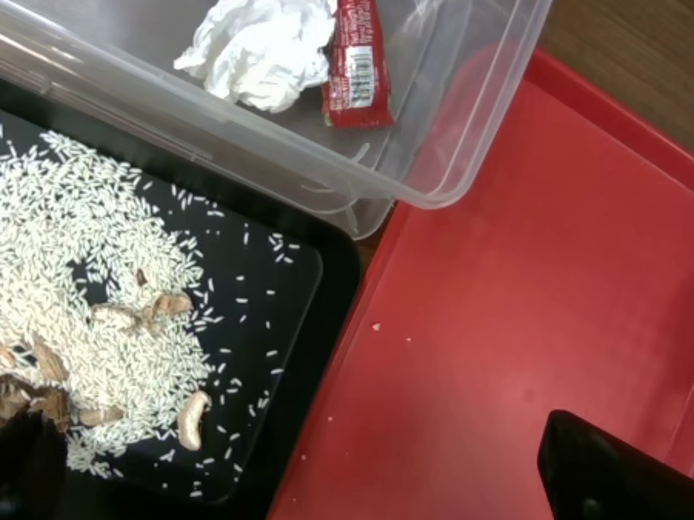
[INFO] measured depth of the spot at pixel (x=113, y=460): 26.6 centimetres
[INFO] distance the spot at pixel (x=491, y=253) to the spot at pixel (x=256, y=230): 15.9 centimetres
[INFO] the spot at pixel (x=153, y=454) depth estimate: 27.3 centimetres
